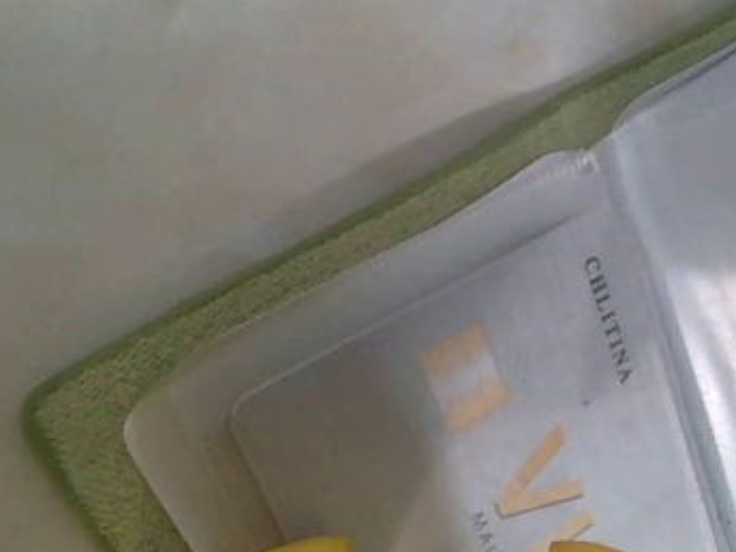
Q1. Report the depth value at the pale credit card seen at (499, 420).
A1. 0.106 meters.

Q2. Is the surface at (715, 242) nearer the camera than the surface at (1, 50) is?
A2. No.

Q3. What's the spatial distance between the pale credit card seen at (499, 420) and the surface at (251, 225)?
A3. 0.039 meters.

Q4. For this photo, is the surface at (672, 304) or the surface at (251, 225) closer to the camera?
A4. The surface at (251, 225).

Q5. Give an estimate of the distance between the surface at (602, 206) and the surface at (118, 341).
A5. 0.064 meters.

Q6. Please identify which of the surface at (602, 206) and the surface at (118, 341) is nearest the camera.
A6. The surface at (118, 341).

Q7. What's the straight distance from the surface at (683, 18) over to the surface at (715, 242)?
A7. 0.036 meters.

